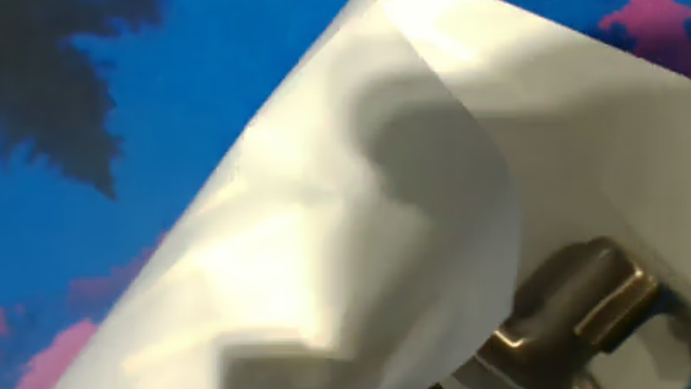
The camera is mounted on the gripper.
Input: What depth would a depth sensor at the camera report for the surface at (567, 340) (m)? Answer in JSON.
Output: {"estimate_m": 0.253}
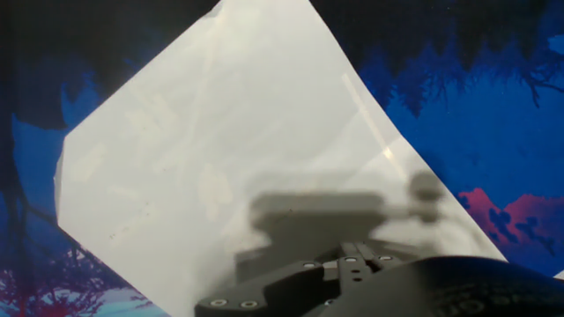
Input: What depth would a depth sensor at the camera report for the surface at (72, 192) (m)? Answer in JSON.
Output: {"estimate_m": 0.253}
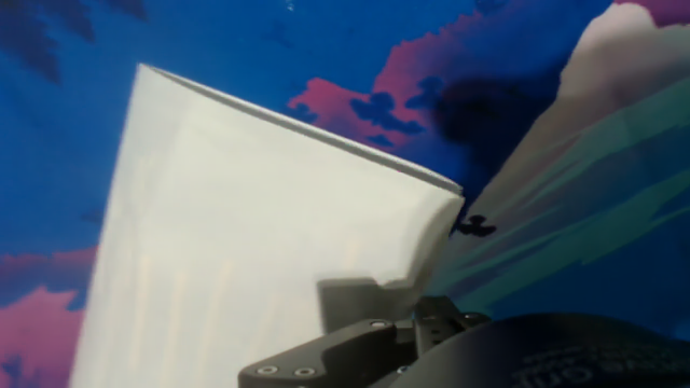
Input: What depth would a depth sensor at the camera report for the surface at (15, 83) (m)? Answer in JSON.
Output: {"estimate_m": 0.210}
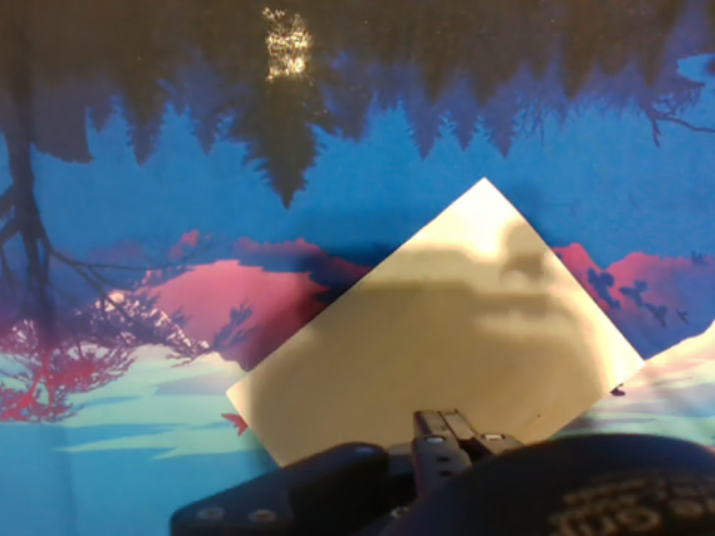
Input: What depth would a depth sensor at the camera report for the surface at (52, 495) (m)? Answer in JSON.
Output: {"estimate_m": 0.434}
